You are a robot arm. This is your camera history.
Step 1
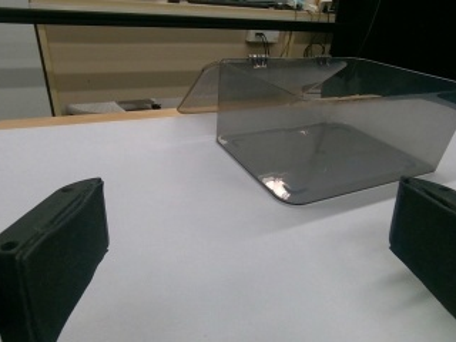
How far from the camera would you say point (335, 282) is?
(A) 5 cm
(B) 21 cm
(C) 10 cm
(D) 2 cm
B
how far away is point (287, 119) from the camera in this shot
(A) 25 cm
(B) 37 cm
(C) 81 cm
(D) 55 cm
A
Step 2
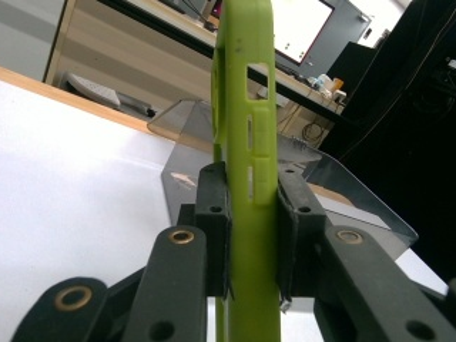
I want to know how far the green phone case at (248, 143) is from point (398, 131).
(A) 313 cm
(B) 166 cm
B
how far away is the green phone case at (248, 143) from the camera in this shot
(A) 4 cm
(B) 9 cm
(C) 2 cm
B
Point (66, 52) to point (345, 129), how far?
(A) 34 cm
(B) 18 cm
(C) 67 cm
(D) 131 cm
D
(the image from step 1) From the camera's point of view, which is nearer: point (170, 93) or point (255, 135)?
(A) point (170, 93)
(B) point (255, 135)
B
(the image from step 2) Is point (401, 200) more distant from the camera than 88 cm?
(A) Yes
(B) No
A
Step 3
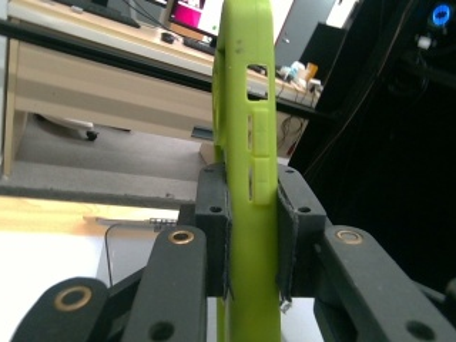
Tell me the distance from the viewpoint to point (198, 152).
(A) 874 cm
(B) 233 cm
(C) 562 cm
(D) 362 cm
B
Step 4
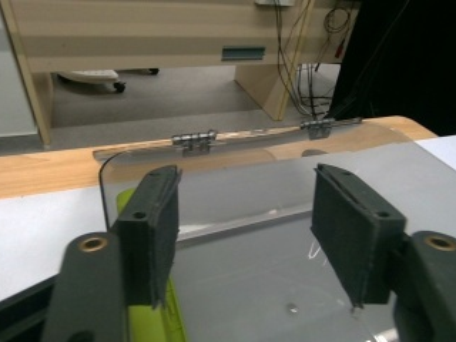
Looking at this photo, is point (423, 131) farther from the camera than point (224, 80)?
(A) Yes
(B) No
B
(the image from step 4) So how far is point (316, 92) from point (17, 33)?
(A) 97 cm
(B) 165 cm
B
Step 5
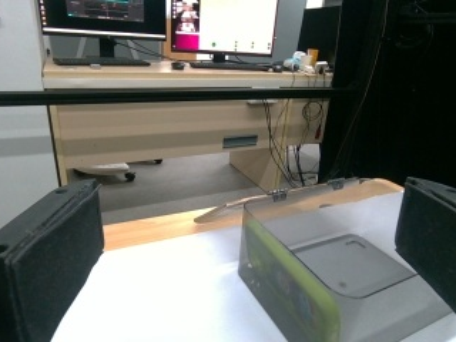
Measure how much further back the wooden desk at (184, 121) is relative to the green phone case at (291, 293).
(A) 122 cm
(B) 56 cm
A
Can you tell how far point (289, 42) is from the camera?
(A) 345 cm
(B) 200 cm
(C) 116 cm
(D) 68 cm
A
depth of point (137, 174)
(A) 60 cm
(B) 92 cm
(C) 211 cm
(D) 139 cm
C
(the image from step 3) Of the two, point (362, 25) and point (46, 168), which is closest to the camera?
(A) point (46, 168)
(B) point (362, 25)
B
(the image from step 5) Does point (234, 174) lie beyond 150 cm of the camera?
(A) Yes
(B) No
A
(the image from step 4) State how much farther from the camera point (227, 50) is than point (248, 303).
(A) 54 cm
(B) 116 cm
B
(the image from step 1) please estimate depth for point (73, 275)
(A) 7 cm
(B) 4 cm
A
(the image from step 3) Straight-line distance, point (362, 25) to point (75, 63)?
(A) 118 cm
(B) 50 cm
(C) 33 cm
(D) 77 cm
A
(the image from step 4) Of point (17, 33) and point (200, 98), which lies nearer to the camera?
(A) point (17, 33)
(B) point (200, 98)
A
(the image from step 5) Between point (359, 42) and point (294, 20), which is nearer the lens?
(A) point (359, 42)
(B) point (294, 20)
A
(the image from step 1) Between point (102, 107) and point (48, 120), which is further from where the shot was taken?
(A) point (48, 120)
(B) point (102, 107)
B
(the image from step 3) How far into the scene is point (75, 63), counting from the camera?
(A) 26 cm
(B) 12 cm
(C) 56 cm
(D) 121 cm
D
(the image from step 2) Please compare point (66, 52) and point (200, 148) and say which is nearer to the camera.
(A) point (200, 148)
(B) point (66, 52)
A
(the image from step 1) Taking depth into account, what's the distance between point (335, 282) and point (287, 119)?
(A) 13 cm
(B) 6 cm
A
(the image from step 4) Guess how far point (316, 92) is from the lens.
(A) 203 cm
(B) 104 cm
A
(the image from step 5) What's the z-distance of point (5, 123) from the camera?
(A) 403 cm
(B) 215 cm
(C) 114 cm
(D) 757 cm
C
